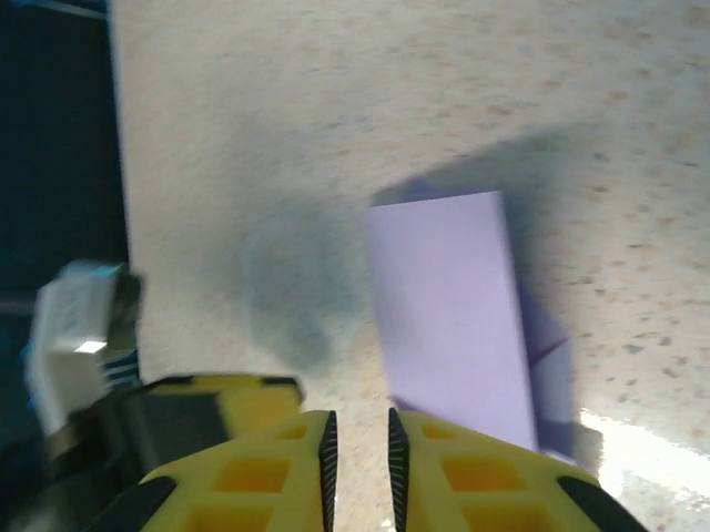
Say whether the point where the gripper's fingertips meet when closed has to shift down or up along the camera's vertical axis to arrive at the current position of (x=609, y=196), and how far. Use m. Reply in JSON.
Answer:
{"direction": "up", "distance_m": 0.060}

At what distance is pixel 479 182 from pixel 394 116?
0.195 ft

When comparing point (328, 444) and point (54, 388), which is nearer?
point (328, 444)

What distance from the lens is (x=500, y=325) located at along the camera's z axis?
0.178 m

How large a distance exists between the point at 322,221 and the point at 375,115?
0.238 feet

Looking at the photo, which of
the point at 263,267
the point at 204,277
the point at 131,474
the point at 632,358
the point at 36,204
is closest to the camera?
the point at 632,358

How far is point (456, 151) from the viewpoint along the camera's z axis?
7.43 inches

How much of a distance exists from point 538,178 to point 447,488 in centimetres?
13.4

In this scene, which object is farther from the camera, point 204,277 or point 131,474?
point 204,277

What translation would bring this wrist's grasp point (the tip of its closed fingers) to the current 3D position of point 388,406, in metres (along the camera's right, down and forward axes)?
(0.016, 0.040, 0.146)

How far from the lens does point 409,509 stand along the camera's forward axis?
6.3 centimetres

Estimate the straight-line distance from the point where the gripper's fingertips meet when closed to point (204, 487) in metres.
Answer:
0.040

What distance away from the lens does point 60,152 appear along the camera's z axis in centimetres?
56.9

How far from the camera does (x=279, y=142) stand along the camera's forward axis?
0.960 feet

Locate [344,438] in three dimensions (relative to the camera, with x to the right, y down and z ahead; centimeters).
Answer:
(-0.8, 10.6, 27.4)

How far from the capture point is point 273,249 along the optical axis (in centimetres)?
31.4

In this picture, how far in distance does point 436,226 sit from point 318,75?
0.406 feet

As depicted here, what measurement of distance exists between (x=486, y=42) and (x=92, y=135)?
0.587 m

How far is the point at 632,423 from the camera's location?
5.81 inches

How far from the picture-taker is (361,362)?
0.254 metres

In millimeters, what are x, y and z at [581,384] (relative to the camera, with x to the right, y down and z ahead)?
(83, 42, 159)

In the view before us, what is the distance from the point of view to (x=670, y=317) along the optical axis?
5.36 inches

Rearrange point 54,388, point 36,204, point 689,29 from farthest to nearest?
point 36,204 > point 54,388 > point 689,29

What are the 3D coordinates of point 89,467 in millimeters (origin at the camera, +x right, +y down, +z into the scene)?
(-104, 77, 167)

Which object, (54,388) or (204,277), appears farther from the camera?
(204,277)

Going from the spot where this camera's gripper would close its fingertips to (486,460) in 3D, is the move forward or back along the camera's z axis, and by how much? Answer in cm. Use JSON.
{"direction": "back", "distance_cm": 2.4}

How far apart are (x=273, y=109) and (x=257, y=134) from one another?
0.026 metres
